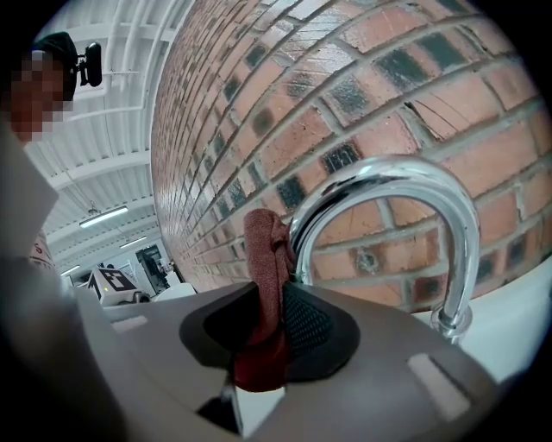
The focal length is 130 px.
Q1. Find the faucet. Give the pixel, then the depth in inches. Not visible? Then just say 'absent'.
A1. (393, 178), 2 inches

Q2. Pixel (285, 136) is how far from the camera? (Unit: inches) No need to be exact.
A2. 6 inches.

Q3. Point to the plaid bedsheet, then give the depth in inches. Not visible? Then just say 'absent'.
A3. absent

